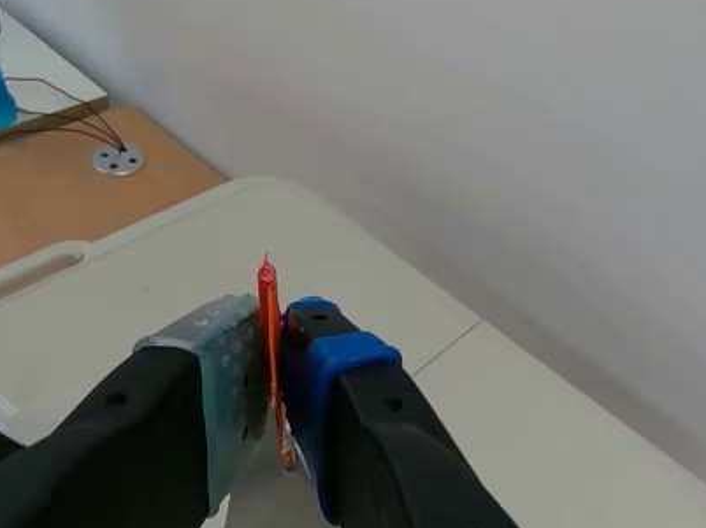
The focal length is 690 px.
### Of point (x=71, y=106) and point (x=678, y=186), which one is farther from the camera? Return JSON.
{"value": "point (x=71, y=106)"}

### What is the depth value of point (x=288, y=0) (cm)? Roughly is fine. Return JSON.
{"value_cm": 79}

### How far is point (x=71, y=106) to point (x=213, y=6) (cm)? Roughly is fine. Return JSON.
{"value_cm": 33}

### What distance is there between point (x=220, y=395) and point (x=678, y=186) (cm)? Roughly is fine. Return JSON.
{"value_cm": 56}

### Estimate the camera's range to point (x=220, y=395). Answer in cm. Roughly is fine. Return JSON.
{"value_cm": 11}

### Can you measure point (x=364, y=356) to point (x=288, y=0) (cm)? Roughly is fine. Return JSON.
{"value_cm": 75}

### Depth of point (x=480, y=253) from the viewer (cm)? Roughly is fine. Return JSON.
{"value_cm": 76}

